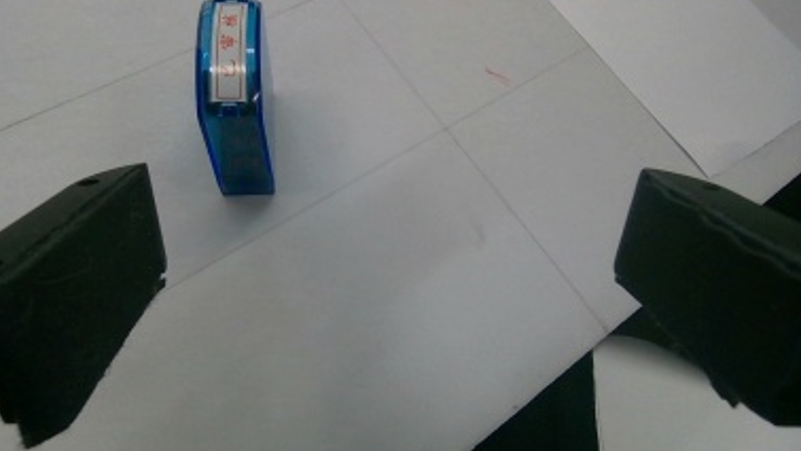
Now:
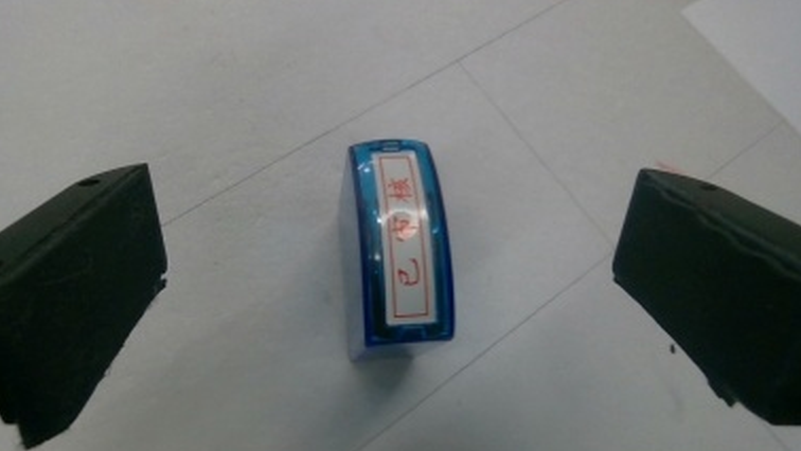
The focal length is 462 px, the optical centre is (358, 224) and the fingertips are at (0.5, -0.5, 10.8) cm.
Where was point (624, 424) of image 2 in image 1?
[436, 249]
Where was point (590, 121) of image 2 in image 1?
[435, 38]
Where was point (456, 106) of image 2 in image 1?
[329, 23]
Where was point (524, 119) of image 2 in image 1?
[383, 34]
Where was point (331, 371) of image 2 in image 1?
[207, 201]
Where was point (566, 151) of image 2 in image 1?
[414, 57]
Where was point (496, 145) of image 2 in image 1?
[358, 51]
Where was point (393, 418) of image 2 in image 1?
[253, 236]
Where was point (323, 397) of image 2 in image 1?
[198, 219]
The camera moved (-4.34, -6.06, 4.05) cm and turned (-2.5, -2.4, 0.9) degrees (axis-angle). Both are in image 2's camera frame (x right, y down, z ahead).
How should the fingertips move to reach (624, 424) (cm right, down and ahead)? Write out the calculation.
In image 1: (436, 249)
Lens distortion: small
Corrected for the turn = (436, 249) rotated by (2.5, 2.4, -0.9) degrees = (456, 228)
Disparity in y = 228 - 424 = -196 px
Pixels from centre = 228 - 224 = 4 px
Depth = (focal length * move down - pixels from centre * move ahead) / disparity = (462 * (-6.06) - 4 * 4.05) / (-196) = (-2799.72 - 16.2) / (-196) = -2815.92 / (-196) = 14.4 cm
Right of the camera = (x - centre x) * depth / focal length = (624 - 358) * 14.4 / 462 = 8.3 cm
Down from the camera = (y - centre y) * depth / focal length = (424 - 224) * 14.4 / 462 = 6.2 cm
Offset = (right, down, depth) - fingertips = (8.3, 6.2, 14.4) - (0.5, -0.5, 10.8) = (7.8, 6.7, 3.6) cm
Between the fingers? no
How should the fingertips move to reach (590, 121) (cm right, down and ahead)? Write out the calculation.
In image 1: (435, 38)
Lens distortion: small
Corrected for the turn = (435, 38) rotated by (2.5, 2.4, -0.9) degrees = (454, 11)
Disparity in x = 454 - 590 = -136 px
Pixels from centre = 454 - 358 = 96 px
Depth = (focal length * move right - pixels from centre * move ahead) / disparity = (462 * (-4.34) - 96 * 4.05) / (-136) = (-2005.08 - 388.8) / (-136) = -2393.88 / (-136) = 17.6 cm
Right of the camera = (x - centre x) * depth / focal length = (590 - 358) * 17.6 / 462 = 8.8 cm
Down from the camera = (y - centre y) * depth / focal length = (121 - 224) * 17.6 / 462 = -3.9 cm
Offset = (right, down, depth) - fingertips = (8.8, -3.9, 17.6) - (0.5, -0.5, 10.8) = (8.3, -3.4, 6.8) cm
Between the fingers? no
